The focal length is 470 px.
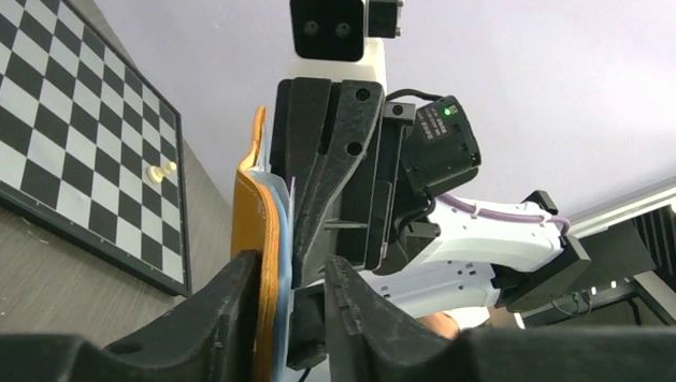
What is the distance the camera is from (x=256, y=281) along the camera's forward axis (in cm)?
12.5

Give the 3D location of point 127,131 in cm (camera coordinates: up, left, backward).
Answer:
(7.1, 25.0, -53.1)

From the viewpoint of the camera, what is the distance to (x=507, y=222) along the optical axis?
47.9 cm

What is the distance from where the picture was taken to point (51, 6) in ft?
1.60

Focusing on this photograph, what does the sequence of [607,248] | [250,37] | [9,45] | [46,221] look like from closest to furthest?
[46,221], [9,45], [250,37], [607,248]

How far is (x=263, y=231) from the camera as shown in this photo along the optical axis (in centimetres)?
13.5

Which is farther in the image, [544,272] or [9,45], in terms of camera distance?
[544,272]

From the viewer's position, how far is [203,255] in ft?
2.07

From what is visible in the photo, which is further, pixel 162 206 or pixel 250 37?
pixel 250 37

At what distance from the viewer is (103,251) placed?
410mm

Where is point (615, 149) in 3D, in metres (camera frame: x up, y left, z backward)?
(0.071, -0.476, -0.840)

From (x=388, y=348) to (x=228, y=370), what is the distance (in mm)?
32

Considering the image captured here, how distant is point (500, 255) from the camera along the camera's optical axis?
48.1 centimetres

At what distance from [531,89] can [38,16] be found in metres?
0.70

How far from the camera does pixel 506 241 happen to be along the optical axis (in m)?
0.46

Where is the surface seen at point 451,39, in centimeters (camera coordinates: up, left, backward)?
(23.2, -17.2, -72.9)

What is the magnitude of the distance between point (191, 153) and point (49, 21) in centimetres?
30.1

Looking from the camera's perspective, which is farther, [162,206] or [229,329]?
[162,206]

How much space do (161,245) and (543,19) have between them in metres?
0.64

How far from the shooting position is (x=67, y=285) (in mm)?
376

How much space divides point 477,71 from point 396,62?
0.13 metres

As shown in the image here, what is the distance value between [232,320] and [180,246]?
484 millimetres

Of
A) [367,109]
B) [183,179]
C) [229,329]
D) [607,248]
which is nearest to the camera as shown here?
[229,329]
